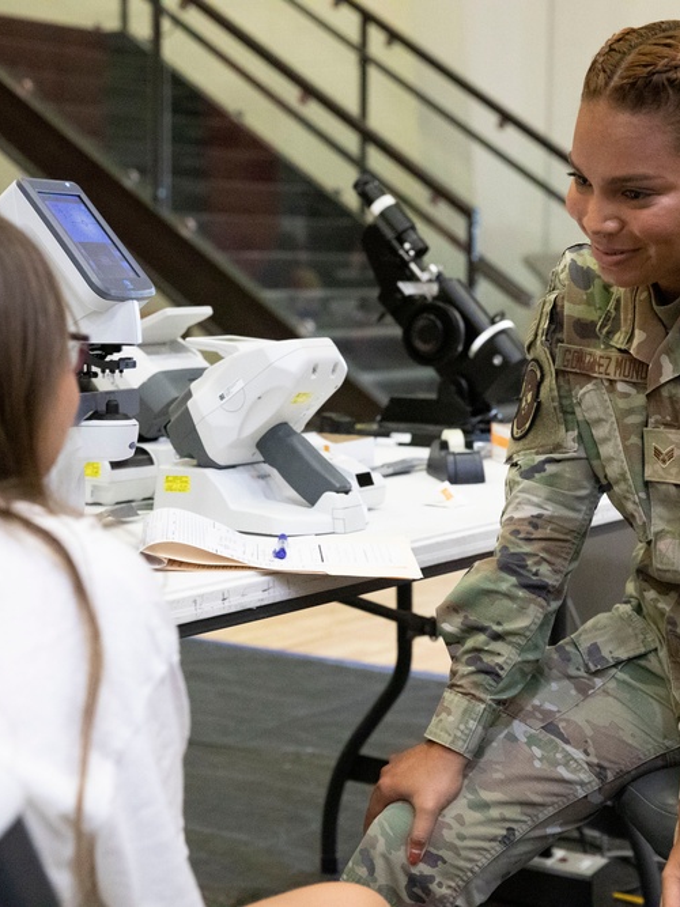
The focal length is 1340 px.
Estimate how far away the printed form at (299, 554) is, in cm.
152.7
